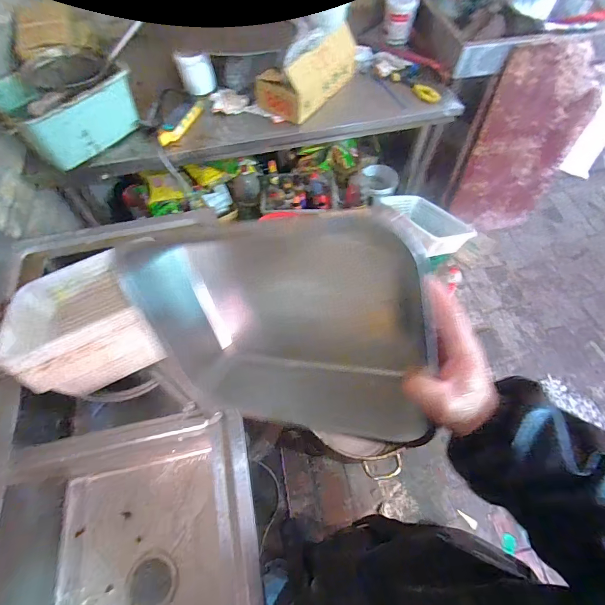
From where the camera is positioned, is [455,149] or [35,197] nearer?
[35,197]

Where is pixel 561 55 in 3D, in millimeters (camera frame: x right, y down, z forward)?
(949, -904, 1257)

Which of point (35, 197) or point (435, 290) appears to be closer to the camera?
point (435, 290)

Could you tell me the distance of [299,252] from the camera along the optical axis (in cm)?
85.7

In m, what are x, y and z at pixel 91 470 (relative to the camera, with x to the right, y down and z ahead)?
(-0.546, 0.434, 0.886)

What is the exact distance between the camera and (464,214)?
5.847ft

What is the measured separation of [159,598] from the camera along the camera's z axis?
2.512 ft

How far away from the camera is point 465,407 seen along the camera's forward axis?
1.055ft

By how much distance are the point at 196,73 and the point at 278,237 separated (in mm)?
842

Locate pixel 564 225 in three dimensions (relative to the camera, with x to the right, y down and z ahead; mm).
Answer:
(1643, -481, 2148)

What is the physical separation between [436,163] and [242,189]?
0.95 meters

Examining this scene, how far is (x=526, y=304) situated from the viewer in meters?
1.74

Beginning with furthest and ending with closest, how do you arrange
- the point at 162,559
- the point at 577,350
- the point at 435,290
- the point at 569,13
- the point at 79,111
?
the point at 577,350
the point at 569,13
the point at 79,111
the point at 162,559
the point at 435,290

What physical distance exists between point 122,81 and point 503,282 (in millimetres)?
1873

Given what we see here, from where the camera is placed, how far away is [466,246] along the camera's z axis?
192.7cm

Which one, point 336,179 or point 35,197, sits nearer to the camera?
point 35,197

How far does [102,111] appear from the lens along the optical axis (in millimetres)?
1052

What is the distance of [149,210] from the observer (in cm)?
159.7

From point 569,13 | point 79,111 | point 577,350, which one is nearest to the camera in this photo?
point 79,111

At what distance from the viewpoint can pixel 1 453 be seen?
2.447 feet

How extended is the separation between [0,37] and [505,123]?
6.053 feet

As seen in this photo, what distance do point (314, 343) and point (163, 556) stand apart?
2.015ft

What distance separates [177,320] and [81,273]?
59.1 cm
